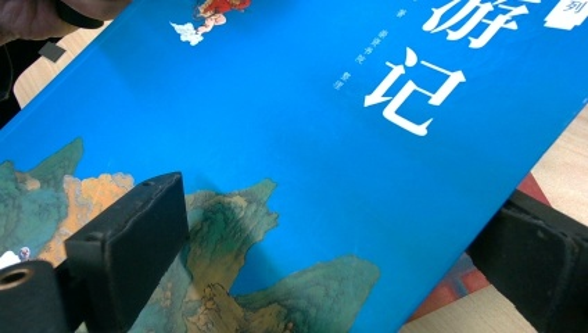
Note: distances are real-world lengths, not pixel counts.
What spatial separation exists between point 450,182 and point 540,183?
13.1cm

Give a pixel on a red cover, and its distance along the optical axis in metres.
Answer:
[458,276], 0.151 metres

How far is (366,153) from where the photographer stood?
0.078 m

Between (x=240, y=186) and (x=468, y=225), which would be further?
(x=240, y=186)

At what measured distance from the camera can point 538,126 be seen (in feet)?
0.219

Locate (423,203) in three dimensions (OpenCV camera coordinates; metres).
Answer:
(0.030, 0.009, 0.070)

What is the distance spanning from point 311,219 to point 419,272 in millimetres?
27

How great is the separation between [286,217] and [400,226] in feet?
0.091

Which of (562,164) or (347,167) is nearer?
(347,167)

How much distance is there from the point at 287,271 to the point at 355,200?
0.024 metres

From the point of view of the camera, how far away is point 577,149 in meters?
0.160

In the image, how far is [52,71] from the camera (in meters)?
0.337

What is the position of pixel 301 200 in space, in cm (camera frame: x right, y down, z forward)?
(0.2, 0.9, 7.9)

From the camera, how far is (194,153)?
97mm

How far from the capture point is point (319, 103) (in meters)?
0.090

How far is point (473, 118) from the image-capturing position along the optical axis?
0.236 ft

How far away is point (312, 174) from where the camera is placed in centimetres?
8.1

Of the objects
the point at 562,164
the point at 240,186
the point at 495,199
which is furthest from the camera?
the point at 562,164

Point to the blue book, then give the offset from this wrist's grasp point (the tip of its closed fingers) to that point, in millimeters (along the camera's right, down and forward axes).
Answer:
(298, 151), offset (-7, -11, -28)
